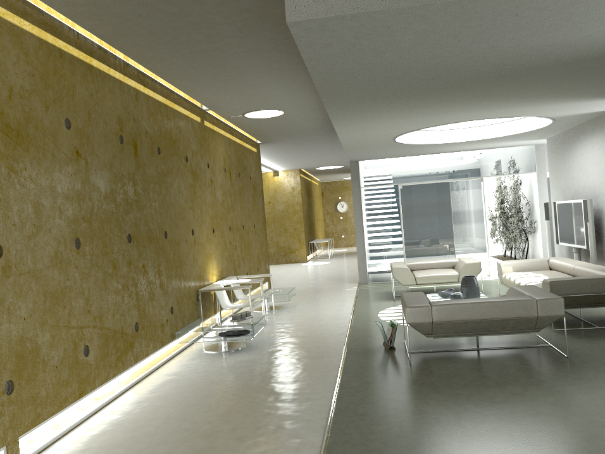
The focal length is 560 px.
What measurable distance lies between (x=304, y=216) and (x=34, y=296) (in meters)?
16.3

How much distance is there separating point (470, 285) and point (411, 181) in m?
4.68

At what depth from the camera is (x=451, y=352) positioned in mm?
5862

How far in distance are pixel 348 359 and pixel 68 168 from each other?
330 centimetres

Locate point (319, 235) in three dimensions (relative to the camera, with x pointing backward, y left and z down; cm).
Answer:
(-2486, -74, 39)

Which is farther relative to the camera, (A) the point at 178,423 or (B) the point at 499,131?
(B) the point at 499,131

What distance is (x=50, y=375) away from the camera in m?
4.16

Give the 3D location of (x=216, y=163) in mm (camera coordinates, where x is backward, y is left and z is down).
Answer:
(-9078, 1400, -1026)

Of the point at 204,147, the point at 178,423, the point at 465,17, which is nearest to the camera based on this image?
the point at 465,17

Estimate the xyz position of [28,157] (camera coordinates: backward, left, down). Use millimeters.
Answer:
(-4086, 2000, -509)

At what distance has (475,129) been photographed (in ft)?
33.3

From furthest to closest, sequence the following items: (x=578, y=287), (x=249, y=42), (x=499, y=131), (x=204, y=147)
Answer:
(x=499, y=131)
(x=204, y=147)
(x=578, y=287)
(x=249, y=42)

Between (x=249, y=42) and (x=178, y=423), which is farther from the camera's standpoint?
(x=249, y=42)

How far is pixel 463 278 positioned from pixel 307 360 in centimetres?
305

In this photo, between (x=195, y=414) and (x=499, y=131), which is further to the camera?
(x=499, y=131)

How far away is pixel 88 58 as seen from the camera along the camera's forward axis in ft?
16.7

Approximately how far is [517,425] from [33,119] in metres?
4.09

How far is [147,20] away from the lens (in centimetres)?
478

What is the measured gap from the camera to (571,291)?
642 centimetres

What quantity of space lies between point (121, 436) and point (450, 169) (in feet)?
31.3

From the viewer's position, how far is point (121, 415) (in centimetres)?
465

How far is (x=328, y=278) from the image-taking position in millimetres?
13880

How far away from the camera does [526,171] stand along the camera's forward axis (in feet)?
39.0
